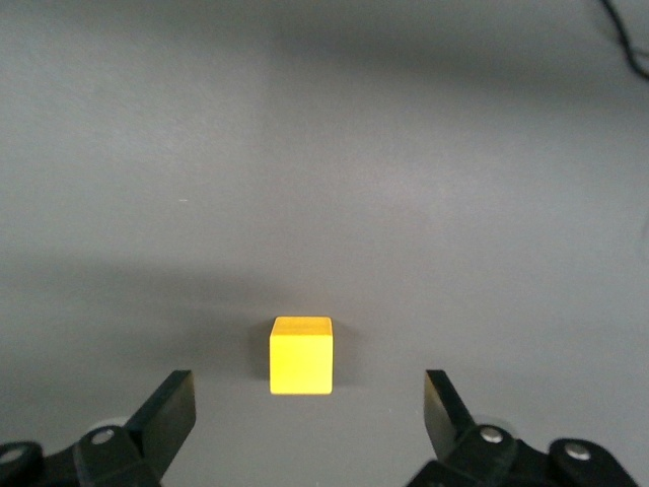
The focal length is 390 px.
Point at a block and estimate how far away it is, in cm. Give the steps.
Pixel: (300, 339)
Endpoints: (301, 317), (301, 394)
Size in the image = 394 - 317 = 77 px
Actual size ~ 6.5 cm
Depth = focal length * actual size / size in the image = 390 * 6.5 / 77 = 32.9 cm
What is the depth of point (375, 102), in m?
0.339
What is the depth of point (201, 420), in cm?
36.6
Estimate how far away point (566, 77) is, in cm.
34.3
